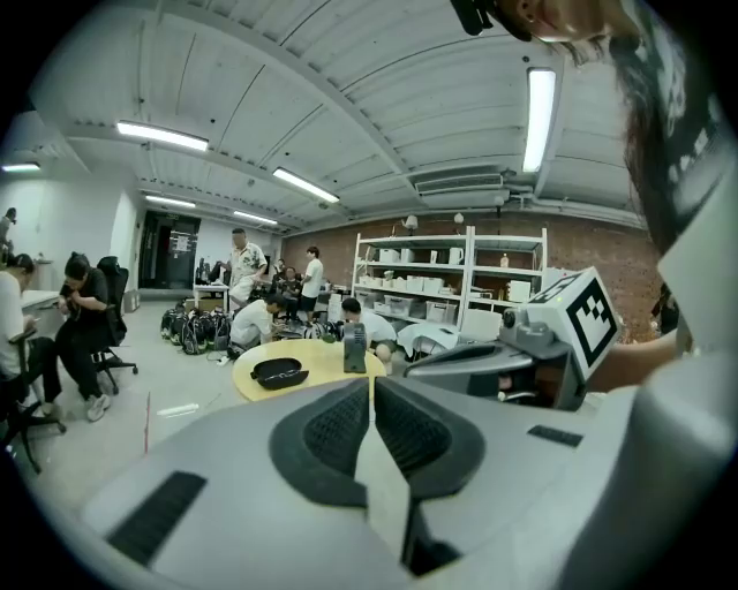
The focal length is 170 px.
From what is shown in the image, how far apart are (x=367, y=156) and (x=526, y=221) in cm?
268.1

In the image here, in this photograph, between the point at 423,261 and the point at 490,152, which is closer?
the point at 490,152

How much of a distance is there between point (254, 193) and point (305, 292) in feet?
8.859

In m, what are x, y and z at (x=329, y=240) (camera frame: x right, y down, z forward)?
(-1.116, -1.475, 4.612)

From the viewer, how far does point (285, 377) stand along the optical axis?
1.513 ft

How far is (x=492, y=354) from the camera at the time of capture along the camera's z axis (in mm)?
129

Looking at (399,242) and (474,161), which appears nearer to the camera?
(474,161)

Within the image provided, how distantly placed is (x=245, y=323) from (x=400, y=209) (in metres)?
3.388

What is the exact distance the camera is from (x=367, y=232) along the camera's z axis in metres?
3.894

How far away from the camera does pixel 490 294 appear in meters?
2.093

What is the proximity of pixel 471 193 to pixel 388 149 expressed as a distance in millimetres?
1340

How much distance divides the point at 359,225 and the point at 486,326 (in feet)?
11.239

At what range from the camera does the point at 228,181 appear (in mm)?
2613

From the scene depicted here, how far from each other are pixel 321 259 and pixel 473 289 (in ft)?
12.818

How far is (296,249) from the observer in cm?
547.7

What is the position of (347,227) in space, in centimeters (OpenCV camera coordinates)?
(-56.2, -168.9, 425.5)

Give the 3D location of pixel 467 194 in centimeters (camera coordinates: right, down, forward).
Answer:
(144.9, -147.8, 217.3)

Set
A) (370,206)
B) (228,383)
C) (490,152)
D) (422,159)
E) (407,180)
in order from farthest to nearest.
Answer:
(370,206), (407,180), (422,159), (490,152), (228,383)

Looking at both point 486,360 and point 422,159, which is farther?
point 422,159

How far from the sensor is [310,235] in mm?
5099

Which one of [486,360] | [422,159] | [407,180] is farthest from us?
[407,180]

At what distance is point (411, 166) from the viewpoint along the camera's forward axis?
2.237 m

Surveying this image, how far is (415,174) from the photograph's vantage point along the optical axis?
2183mm
